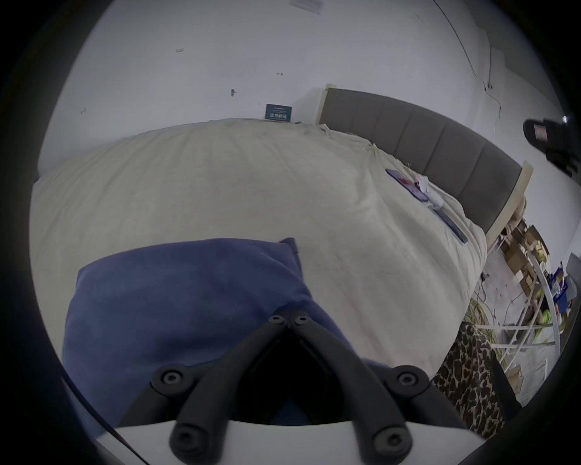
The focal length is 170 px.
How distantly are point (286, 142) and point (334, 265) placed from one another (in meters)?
0.445

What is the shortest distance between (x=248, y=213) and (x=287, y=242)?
0.223ft

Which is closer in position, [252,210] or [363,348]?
[363,348]

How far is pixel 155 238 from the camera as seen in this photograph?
15.7 cm

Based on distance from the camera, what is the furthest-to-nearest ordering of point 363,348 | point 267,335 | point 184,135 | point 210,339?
point 184,135
point 363,348
point 210,339
point 267,335

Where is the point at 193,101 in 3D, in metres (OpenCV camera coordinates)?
(-0.542, -0.730, 0.667)

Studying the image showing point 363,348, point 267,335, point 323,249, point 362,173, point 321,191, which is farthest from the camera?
point 362,173

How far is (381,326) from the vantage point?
14.0cm

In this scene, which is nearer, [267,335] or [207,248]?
[267,335]

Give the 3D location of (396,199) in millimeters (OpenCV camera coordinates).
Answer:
(251, -80, 355)

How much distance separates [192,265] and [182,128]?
0.770m

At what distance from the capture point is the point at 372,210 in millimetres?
291

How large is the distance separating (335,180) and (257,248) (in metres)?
0.260

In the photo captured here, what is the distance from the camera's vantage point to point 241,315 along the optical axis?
0.390 ft

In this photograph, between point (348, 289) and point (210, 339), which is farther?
point (348, 289)

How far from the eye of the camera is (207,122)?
2.387 feet

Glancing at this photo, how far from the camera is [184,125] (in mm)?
651

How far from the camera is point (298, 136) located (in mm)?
596

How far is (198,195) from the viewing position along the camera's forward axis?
22.5 cm

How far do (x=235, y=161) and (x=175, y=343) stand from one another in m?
0.333

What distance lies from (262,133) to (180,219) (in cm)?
49.4

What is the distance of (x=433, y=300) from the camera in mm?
170

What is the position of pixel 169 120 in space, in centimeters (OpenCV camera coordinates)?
(-68.4, -63.6, 66.4)
